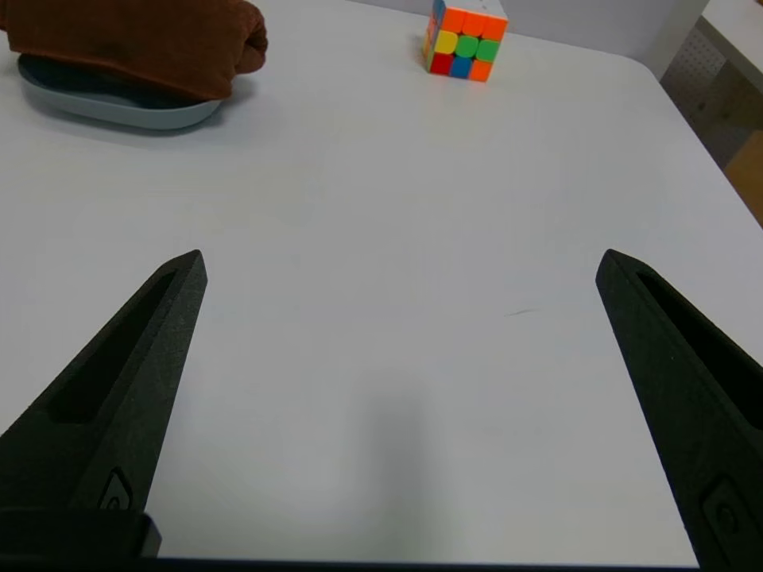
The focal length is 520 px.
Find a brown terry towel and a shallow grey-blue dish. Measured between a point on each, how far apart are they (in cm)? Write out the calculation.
Brown terry towel: at (176, 44), depth ≈ 31.7 cm
Shallow grey-blue dish: at (84, 92), depth ≈ 33.9 cm
Offset in the image plane ≈ 7.2 cm
Depth offset = 33.9 - 31.7 = 2.2 cm
Total distance = √(offset in the image plane² + depth offset²) = √(7.2² + 2.2²) = 7.5 cm
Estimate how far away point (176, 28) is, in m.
0.313
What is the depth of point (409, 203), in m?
0.331
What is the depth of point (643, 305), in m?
0.098
